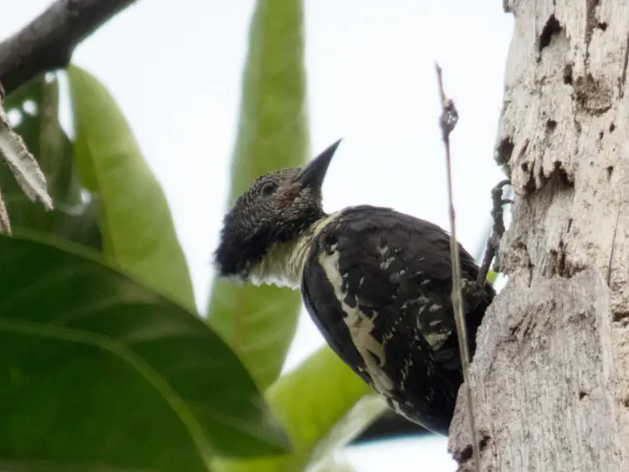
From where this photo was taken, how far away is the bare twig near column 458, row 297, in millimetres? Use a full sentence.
The depth of the bare twig near column 458, row 297 is 413 mm.
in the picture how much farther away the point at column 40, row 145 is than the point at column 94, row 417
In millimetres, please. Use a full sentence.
Along the depth axis, the point at column 40, row 145 lies beyond the point at column 94, row 417 by 299 mm.
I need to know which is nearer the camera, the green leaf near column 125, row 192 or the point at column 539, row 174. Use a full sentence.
Of the green leaf near column 125, row 192 and the point at column 539, row 174, the lower depth value goes to the point at column 539, row 174.
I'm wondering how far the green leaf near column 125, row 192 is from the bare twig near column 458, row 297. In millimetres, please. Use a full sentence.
The estimated distance from the green leaf near column 125, row 192 to the bare twig near column 458, row 297 is 199 mm.
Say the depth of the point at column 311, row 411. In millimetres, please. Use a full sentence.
In camera coordinates, the point at column 311, row 411 has a depth of 535 mm.
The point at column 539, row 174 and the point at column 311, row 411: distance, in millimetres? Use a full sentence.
The direct distance between the point at column 539, row 174 and the point at column 311, row 411 works out to 120 mm.
